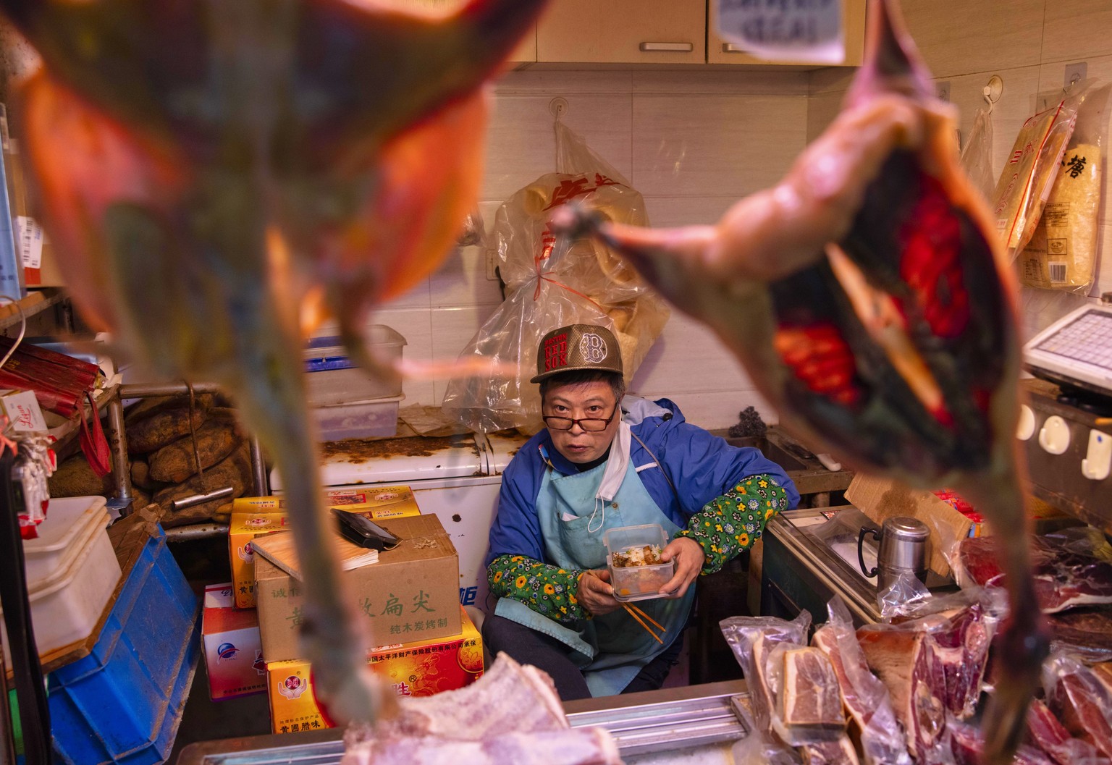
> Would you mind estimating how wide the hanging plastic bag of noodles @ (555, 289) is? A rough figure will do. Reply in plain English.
Maybe 0.4 meters.
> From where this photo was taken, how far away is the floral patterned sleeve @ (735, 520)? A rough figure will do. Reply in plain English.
2.3 meters.
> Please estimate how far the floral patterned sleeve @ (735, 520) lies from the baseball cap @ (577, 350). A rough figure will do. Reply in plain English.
Estimated: 0.5 meters.
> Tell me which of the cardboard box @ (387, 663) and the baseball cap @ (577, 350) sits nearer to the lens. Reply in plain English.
It looks like the cardboard box is nearer.
